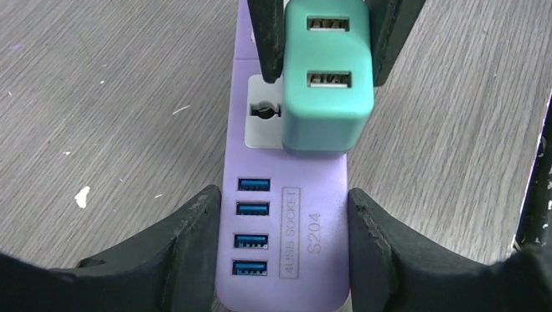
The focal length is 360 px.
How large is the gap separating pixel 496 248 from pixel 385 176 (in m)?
0.058

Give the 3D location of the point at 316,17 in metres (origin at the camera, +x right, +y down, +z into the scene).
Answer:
(0.012, -0.041, 0.105)

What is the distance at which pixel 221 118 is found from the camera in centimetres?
19.2

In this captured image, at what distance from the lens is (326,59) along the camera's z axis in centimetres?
10.1

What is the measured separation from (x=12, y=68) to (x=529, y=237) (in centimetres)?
28.7

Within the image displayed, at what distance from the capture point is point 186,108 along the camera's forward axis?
0.196 meters

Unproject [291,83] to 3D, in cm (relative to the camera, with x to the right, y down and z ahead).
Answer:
(0.4, -2.0, 10.1)

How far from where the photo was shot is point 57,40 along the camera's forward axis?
0.219 metres

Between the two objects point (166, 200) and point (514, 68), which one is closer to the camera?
point (166, 200)

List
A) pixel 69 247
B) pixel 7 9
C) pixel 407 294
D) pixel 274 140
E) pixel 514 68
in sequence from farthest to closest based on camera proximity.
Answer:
pixel 7 9 > pixel 514 68 > pixel 69 247 > pixel 274 140 > pixel 407 294

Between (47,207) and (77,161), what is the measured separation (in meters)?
0.026

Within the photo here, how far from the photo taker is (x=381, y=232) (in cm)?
9.5

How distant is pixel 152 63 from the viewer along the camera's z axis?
209mm

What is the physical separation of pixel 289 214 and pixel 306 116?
1.90 inches

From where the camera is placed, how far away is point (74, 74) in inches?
8.18

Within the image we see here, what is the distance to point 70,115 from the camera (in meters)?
0.197

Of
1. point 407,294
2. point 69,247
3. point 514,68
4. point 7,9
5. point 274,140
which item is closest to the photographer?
point 407,294

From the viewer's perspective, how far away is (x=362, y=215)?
111 millimetres

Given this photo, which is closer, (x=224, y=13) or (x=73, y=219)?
(x=73, y=219)

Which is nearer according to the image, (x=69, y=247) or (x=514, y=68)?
(x=69, y=247)

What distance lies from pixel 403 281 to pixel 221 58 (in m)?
0.169

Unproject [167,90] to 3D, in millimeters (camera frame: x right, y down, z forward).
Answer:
(-59, -36, 201)
